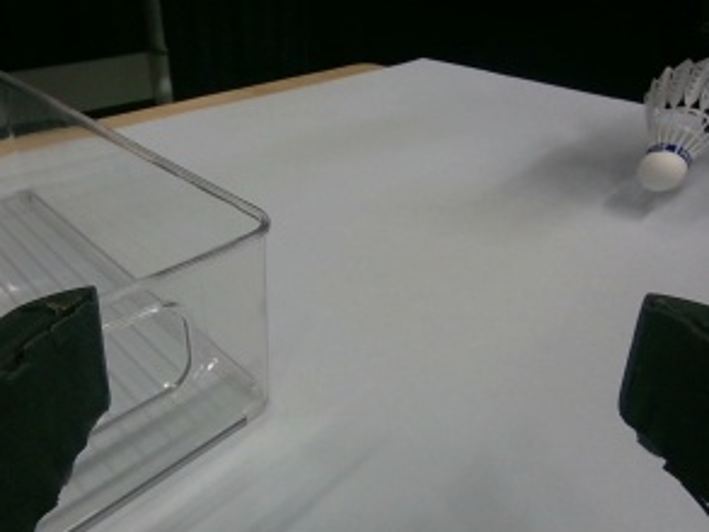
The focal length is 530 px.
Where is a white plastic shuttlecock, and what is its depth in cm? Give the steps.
Pixel: (686, 97)
Edges: (657, 189), (696, 65)
Size in the image = √((696 − 657)² + (189 − 65)²) = 130 px
Physical size ≈ 8.4 cm
Distance = focal length × physical size / size in the image = 530 × 8.4 / 130 = 34.2 cm
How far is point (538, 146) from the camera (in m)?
0.441
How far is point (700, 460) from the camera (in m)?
0.074
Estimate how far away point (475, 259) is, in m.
0.292
